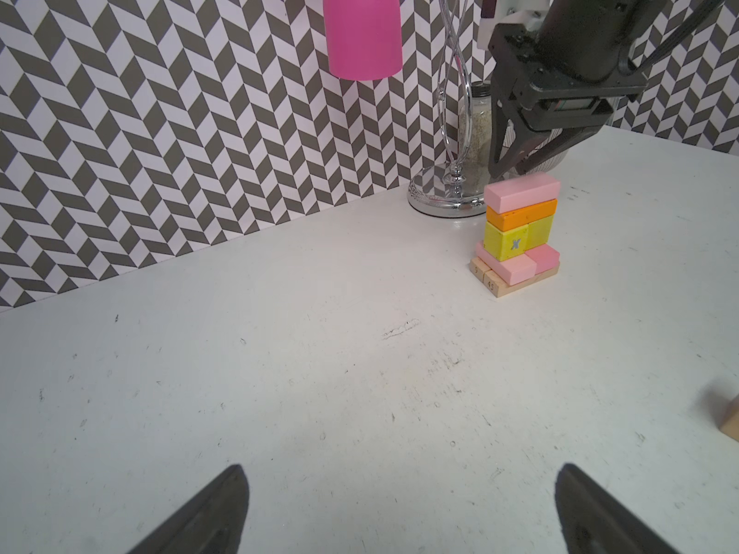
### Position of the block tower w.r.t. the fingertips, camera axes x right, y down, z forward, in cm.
(12.0, -9.1, 21.4)

